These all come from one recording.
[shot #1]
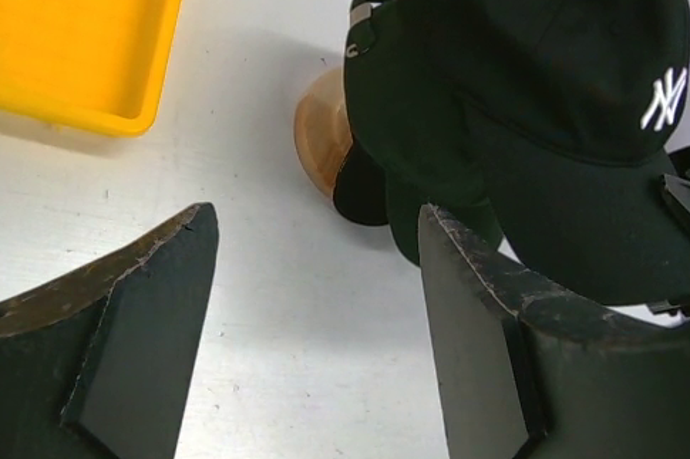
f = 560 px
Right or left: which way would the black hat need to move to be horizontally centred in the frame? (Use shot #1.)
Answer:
left
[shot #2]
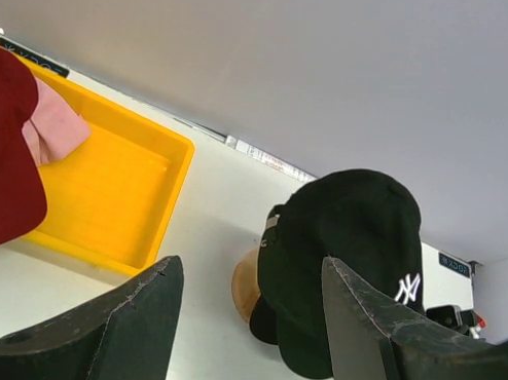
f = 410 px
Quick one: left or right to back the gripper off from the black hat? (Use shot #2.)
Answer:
left
